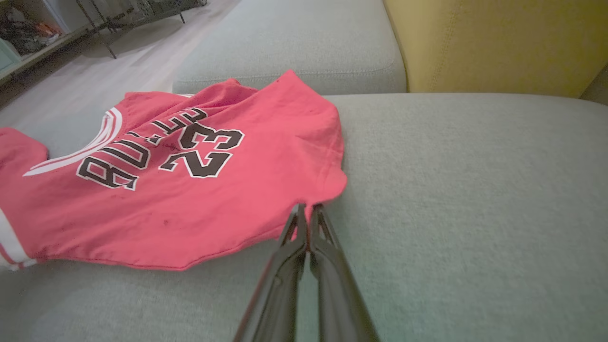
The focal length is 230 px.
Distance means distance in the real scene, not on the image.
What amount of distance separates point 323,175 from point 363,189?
0.169ft

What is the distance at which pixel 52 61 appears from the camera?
1.894m

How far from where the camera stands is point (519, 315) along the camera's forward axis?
155 millimetres

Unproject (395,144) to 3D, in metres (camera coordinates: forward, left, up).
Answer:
(0.269, -0.104, 0.030)

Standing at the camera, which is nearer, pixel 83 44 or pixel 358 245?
pixel 358 245

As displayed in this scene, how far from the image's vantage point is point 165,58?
1.537m

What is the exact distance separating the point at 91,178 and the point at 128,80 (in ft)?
5.093

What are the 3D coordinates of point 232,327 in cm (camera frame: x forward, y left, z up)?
(16.8, 5.2, -11.3)

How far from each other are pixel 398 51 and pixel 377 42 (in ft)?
0.173

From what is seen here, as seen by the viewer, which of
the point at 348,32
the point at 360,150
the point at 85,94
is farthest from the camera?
the point at 85,94

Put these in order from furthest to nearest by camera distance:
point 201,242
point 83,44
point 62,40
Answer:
point 83,44 > point 62,40 > point 201,242

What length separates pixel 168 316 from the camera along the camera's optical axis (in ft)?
0.581

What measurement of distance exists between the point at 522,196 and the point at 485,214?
0.151 feet

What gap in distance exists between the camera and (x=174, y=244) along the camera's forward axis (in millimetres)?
183

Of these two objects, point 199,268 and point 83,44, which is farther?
point 83,44

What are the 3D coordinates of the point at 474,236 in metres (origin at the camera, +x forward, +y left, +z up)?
(0.193, -0.140, -0.055)

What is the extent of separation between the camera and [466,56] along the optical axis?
384 mm

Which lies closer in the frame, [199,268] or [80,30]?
[199,268]

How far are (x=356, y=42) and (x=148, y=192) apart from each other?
524 mm

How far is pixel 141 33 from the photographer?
2.009 m

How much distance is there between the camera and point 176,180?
0.238 meters

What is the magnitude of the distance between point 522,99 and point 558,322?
0.990 feet

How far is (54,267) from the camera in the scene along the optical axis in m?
0.214
